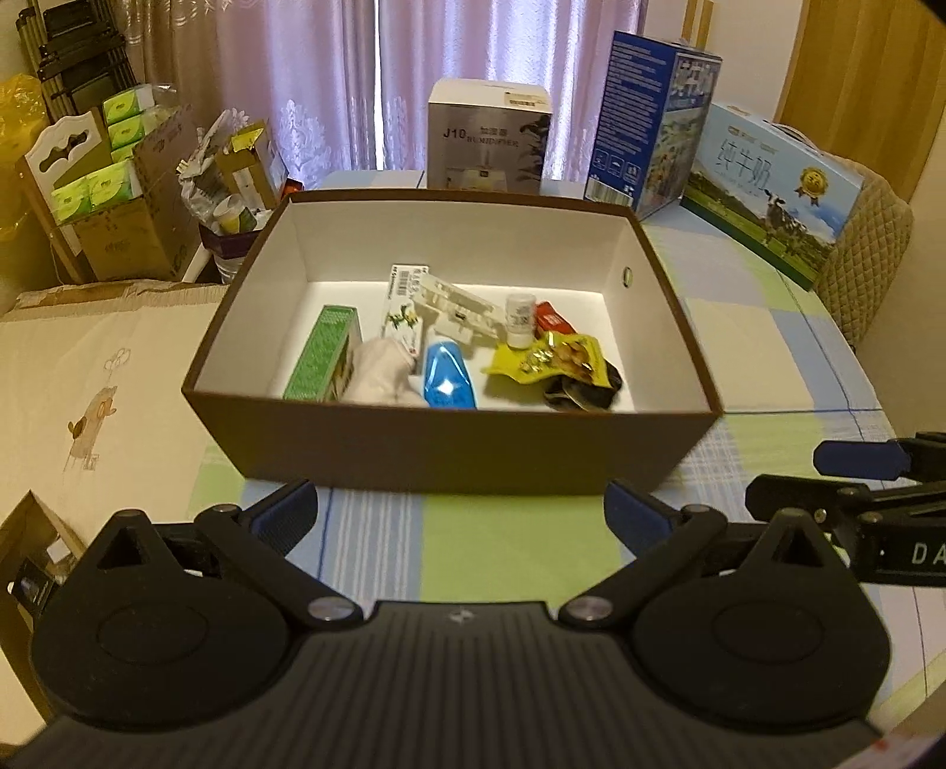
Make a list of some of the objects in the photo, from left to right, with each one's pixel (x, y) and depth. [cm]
- green tissue pack: [116, 183], 68.8 cm
- green tissue pack: [131, 130], 84.9 cm
- brown open box: [154, 235], 83.7 cm
- green box: [322, 372], 32.3 cm
- white bottle: [520, 308], 40.1 cm
- red packet: [547, 319], 41.6 cm
- yellow snack packet: [579, 357], 37.5 cm
- brown open box: [599, 266], 45.2 cm
- tall blue box: [657, 96], 43.8 cm

